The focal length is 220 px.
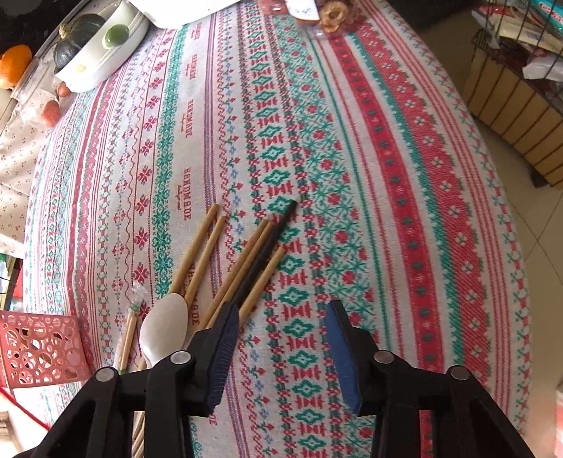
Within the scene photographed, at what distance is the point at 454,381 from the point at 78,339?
0.983 ft

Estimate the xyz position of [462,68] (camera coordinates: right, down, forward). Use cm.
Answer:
(44.2, -41.5, 41.6)

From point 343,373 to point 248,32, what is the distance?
0.290 m

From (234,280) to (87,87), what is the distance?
0.385 m

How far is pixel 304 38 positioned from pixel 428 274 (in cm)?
21.4

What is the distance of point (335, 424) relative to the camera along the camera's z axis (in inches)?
4.61

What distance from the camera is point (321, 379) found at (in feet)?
0.420

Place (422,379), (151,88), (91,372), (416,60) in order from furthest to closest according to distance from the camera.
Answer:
(151,88), (91,372), (416,60), (422,379)

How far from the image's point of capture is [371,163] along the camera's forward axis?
14.2cm

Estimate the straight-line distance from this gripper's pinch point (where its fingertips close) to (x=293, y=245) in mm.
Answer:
38

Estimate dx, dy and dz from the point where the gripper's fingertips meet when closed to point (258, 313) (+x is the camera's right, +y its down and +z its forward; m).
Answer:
(-0.015, 0.009, 0.018)

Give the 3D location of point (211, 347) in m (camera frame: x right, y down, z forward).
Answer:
(-0.025, 0.039, 0.082)

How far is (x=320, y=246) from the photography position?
0.471 feet

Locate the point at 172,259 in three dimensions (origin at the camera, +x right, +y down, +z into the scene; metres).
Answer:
(-0.078, 0.016, 0.173)

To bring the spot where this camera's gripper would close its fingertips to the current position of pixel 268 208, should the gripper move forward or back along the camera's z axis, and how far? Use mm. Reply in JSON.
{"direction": "forward", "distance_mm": 29}

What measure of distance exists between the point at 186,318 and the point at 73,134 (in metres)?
0.345

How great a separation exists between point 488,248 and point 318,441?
0.483ft

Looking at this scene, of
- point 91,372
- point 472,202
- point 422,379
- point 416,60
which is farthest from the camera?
point 91,372

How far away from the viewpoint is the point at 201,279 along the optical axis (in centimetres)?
16.3

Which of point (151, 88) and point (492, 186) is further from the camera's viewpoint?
point (151, 88)

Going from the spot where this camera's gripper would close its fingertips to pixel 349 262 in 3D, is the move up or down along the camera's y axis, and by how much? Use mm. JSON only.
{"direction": "up", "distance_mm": 22}

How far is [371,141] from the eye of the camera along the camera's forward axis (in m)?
0.144

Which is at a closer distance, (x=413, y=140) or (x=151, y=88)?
(x=413, y=140)

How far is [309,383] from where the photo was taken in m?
0.130

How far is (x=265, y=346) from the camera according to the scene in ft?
0.466

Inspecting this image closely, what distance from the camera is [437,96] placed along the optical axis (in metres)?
0.134

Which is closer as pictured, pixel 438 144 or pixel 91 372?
pixel 438 144
